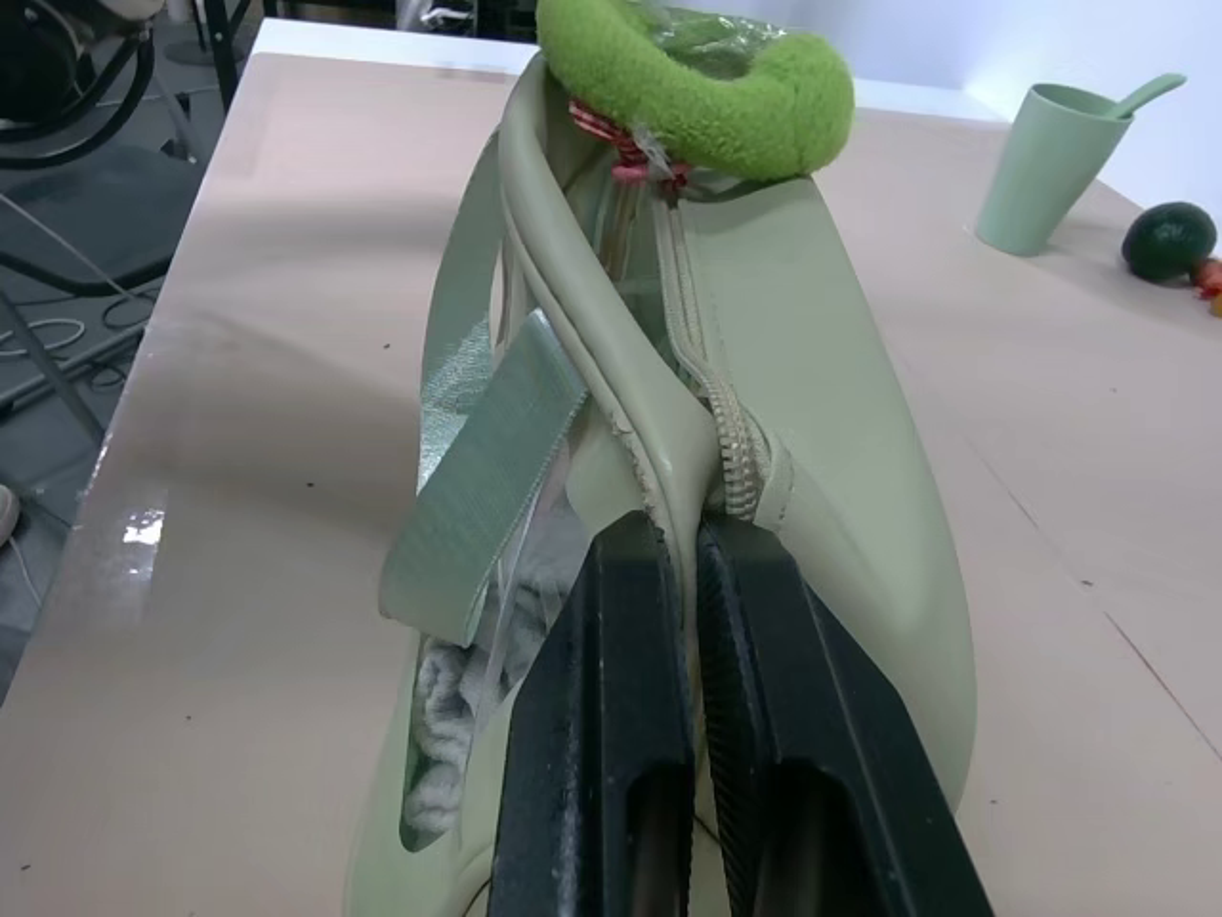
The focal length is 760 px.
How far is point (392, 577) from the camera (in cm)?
13.5
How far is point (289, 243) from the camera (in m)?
0.402
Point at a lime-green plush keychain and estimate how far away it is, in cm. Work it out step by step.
Pixel: (770, 123)
Endpoints: (547, 59), (850, 121)
Span in the image = √((850 − 547)² + (121 − 59)²) = 309 px
Actual span ≈ 6.1 cm
Distance from the camera = focal length × actual span ÷ span in the image = 760 × 6.1 ÷ 309 = 15.0 cm
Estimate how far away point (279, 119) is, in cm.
52.1
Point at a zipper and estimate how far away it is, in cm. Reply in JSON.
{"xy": [745, 447], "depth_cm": 9.9}
